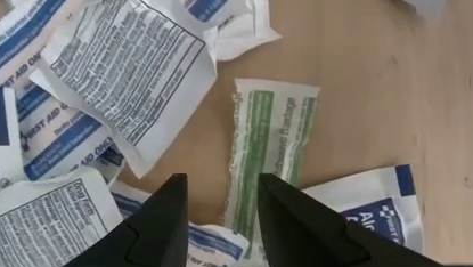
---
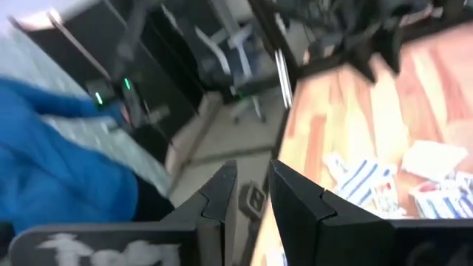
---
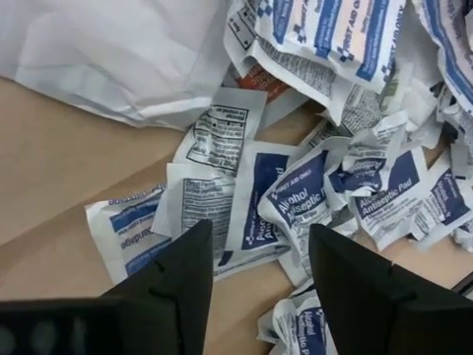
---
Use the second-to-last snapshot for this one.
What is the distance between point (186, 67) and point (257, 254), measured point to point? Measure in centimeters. distance from point (186, 67) to point (257, 254) is roughly 332.9 centimeters
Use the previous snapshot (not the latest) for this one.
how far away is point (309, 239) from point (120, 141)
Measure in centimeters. A string stretched from point (120, 141) to point (309, 239) would measure 241.4 centimeters.
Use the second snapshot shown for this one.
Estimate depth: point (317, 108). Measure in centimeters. The camera sees point (317, 108) at a depth of 57.4 centimeters.
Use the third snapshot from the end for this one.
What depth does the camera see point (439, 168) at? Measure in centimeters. Point (439, 168) is at a depth of 12.2 centimeters.
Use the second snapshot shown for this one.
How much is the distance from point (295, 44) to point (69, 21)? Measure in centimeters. The Euclidean distance from point (295, 44) to point (69, 21) measures 251.9 centimeters.
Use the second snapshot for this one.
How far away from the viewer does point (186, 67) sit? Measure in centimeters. The distance from the camera to point (186, 67) is 342.9 centimeters.
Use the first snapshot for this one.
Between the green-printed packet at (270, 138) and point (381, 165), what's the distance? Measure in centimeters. The Euclidean distance from the green-printed packet at (270, 138) to point (381, 165) measures 3.6 centimeters.
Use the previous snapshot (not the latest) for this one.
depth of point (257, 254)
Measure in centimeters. Point (257, 254) lies at roughly 38.0 centimeters from the camera.
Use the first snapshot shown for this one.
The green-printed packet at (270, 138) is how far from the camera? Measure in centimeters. Relative to the camera, the green-printed packet at (270, 138) sits at a depth of 11.8 centimeters.
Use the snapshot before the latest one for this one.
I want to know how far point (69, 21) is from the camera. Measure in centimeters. The distance from the camera to point (69, 21) is 229.7 centimeters.
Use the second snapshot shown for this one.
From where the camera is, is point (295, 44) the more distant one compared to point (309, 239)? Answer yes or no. yes
